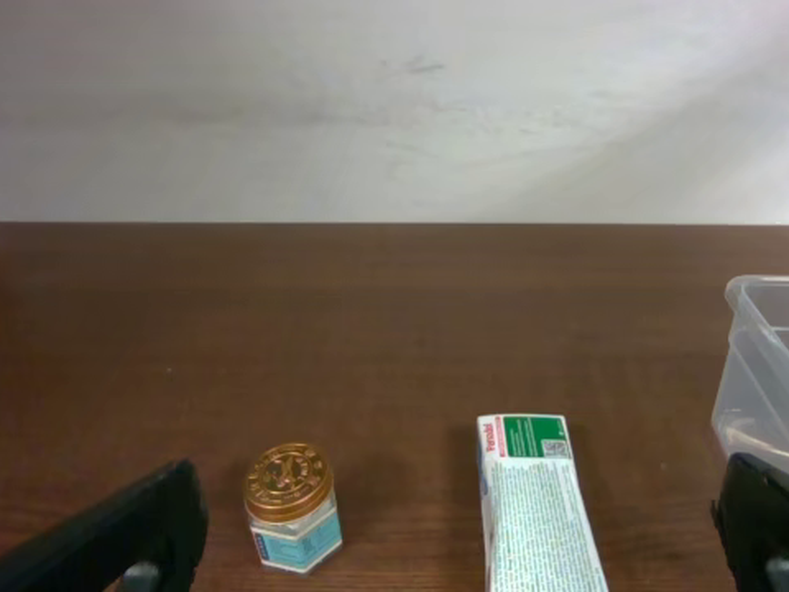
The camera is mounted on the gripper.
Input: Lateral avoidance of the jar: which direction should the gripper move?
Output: right
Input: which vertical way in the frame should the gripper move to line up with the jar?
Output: down
